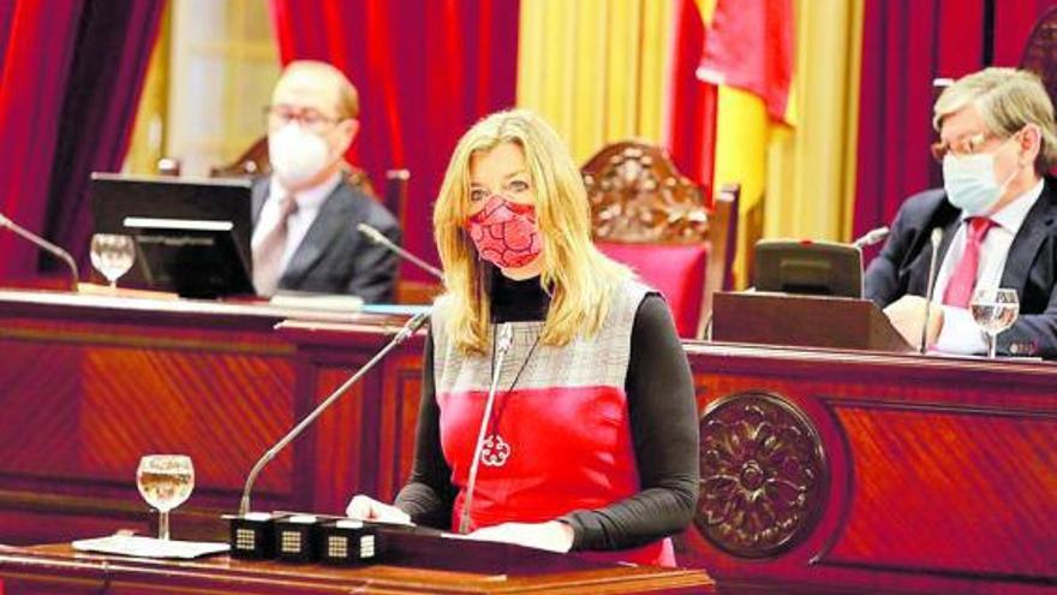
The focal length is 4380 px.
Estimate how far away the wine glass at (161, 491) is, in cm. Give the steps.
Edges: (165, 453), (165, 539)
True size across the view ≈ 12.5 cm
Size in the image = 539 - 453 = 86 px
Distance from the camera = focal length * true size / size in the image = 4380 * 12.5 / 86 = 636.6 cm
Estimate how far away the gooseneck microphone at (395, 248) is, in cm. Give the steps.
Edges: (357, 224), (443, 280)
True size across the view ≈ 26.1 cm
Size in the image = sqrt((443 - 357)^2 + (280 - 224)^2) = 103 px
Distance from the camera = focal length * true size / size in the image = 4380 * 26.1 / 103 = 1109.9 cm
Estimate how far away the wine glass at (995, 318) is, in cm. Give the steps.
Edges: (993, 288), (993, 358)
True size across the view ≈ 15.4 cm
Size in the image = 358 - 288 = 70 px
Distance from the camera = focal length * true size / size in the image = 4380 * 15.4 / 70 = 963.6 cm
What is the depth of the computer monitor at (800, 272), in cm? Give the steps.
Edges: (753, 263), (863, 271)
True size across the view ≈ 25.6 cm
Size in the image = sqrt((863 - 753)^2 + (271 - 263)^2) = 110 px
Distance from the camera = focal length * true size / size in the image = 4380 * 25.6 / 110 = 1019.3 cm
